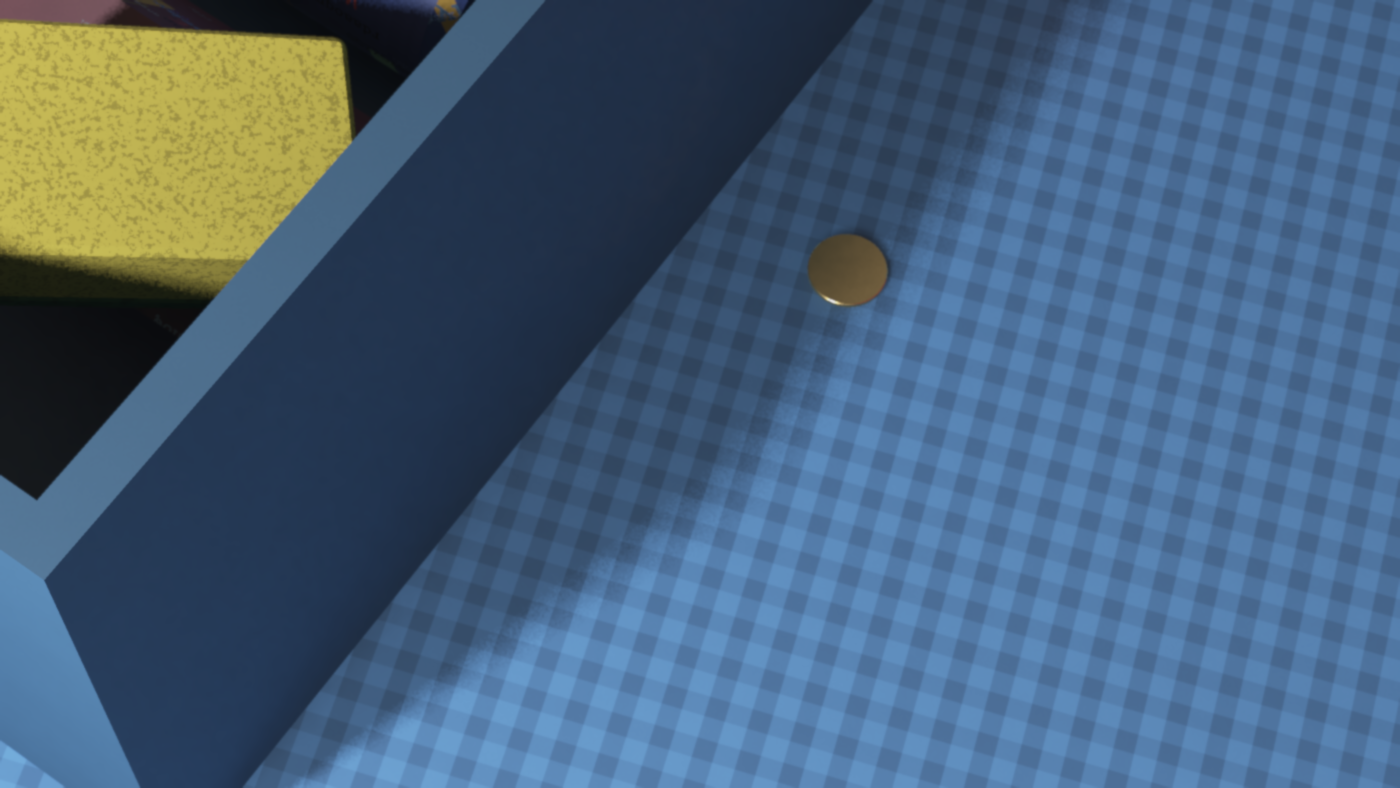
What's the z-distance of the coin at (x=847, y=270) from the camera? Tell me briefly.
Maybe 87.2cm.

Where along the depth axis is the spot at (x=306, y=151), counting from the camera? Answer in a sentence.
That's 74.6cm.

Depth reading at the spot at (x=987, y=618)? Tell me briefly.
About 82.7cm.

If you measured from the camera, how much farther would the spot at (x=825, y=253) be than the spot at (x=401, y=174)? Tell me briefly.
24.0cm, approximately.

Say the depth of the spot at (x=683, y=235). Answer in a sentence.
I'd say 87.6cm.

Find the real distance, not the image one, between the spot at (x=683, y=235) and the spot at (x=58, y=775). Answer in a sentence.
My estimate is 25.0cm.

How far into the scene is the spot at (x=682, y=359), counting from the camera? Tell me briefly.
About 85.9cm from the camera.

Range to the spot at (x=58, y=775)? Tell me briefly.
Roughly 78.4cm.

